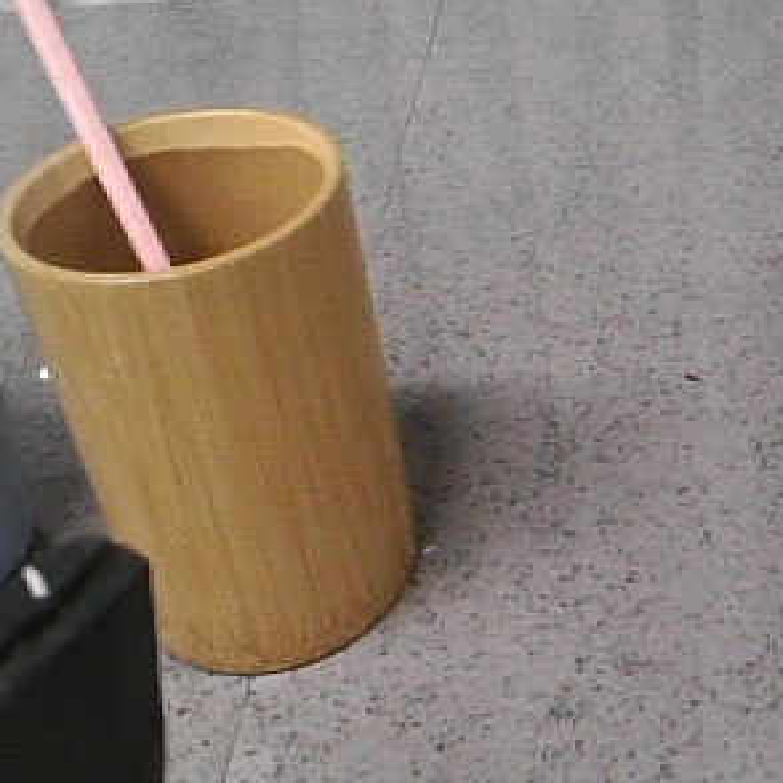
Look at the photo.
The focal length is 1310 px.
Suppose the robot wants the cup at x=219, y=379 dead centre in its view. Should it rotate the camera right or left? left
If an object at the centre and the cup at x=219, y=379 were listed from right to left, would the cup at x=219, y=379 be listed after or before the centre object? after
